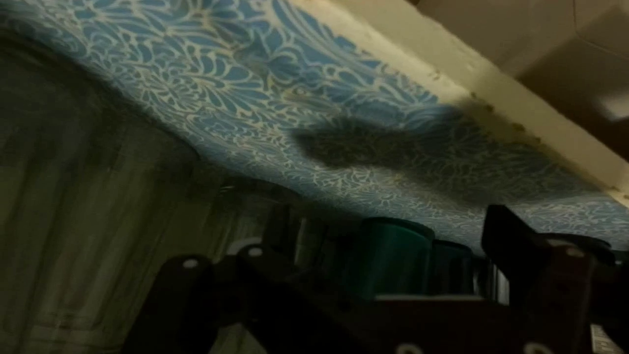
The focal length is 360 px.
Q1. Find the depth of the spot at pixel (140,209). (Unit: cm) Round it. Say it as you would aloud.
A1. twenty-two centimetres

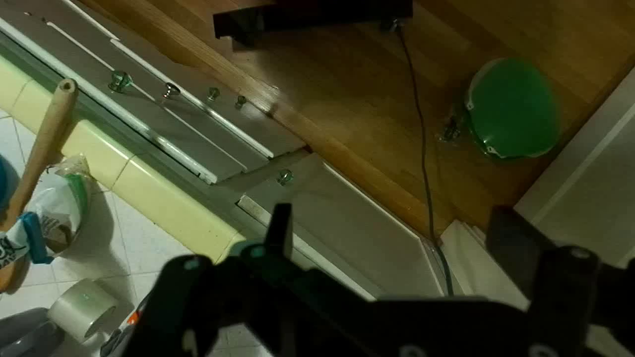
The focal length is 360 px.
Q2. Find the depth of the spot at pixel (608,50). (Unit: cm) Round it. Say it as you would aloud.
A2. seventy-two centimetres

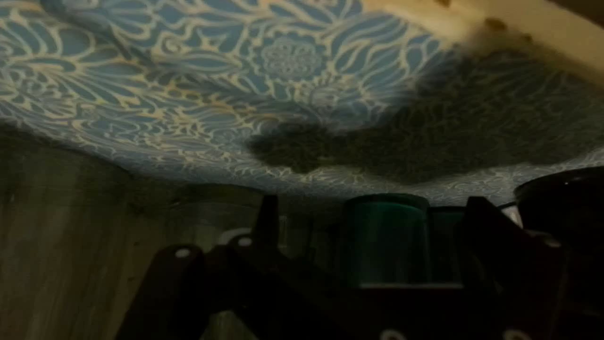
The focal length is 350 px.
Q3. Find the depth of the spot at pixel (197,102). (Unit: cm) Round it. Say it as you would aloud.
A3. eleven centimetres

